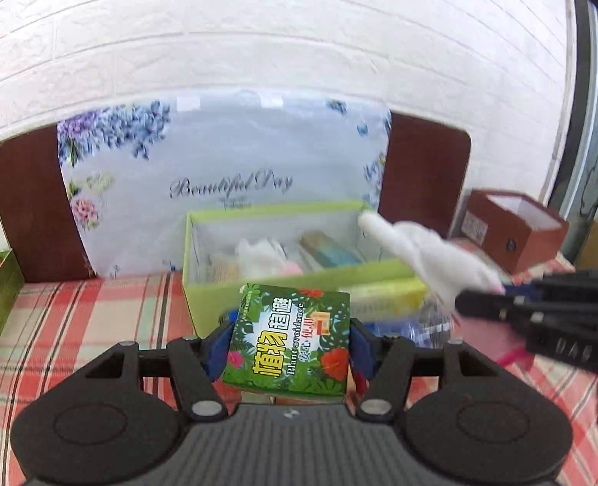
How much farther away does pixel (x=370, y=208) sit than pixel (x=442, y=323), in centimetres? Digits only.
13.4
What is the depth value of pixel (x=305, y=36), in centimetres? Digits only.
32.5
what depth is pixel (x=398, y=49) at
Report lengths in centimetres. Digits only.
36.6
